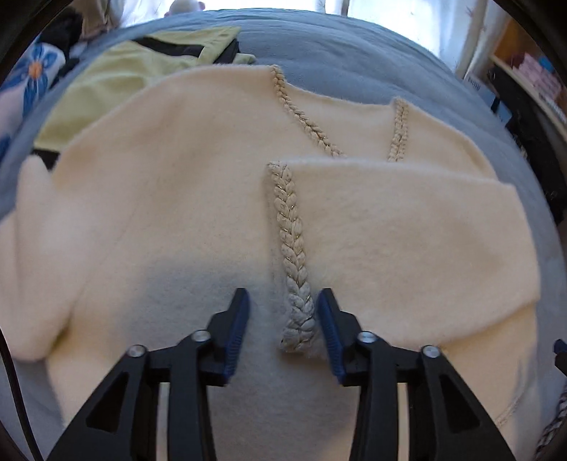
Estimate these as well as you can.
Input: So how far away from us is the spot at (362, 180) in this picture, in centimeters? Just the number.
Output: 15.4
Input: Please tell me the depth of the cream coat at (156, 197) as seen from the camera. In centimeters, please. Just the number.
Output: 13.1
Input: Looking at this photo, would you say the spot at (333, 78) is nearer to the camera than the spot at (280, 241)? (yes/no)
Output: No
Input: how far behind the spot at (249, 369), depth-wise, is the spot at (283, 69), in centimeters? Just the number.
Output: 14.3
